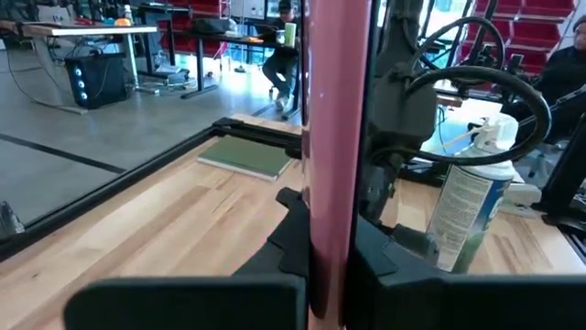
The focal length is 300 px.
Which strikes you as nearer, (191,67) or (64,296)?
(64,296)

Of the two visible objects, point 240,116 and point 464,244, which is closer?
point 464,244

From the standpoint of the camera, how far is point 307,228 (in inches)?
3.22

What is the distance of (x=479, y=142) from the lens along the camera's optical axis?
33.3cm

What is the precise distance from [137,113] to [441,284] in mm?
3764

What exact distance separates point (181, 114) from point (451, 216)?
3.433 meters

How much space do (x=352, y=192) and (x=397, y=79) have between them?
0.235m

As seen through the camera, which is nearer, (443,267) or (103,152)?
(443,267)

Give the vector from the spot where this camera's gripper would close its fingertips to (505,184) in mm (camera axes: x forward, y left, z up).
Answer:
(220, -225, 0)

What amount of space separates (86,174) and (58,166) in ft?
0.907

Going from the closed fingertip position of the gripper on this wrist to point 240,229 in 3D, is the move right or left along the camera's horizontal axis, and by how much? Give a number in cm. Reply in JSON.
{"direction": "left", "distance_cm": 9.4}

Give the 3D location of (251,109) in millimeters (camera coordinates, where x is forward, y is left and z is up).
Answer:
(3688, 548, 718)

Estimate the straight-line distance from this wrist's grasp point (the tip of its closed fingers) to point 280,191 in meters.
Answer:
0.272

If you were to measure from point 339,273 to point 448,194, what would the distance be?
1.111 feet

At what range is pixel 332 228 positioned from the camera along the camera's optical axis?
7.0 centimetres

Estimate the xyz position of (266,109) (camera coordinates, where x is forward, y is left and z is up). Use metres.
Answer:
(3.723, 0.359, 0.724)

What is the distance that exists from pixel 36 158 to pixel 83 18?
79.19 inches

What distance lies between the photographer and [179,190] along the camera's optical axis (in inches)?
20.80

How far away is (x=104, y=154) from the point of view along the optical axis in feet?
7.859

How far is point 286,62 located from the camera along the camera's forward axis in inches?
143.81

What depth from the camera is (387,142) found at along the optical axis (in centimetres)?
27.2

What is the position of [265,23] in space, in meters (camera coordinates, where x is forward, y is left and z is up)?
(3.735, 0.373, 1.816)

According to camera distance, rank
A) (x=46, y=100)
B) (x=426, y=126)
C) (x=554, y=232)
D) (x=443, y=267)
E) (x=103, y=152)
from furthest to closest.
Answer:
(x=46, y=100) → (x=103, y=152) → (x=554, y=232) → (x=443, y=267) → (x=426, y=126)

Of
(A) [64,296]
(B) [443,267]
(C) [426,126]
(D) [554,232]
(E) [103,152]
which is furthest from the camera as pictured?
(E) [103,152]

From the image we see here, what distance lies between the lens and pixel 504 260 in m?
0.438

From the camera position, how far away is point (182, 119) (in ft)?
10.526

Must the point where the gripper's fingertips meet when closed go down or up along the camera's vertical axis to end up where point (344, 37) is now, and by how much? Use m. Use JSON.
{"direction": "up", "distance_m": 0.043}
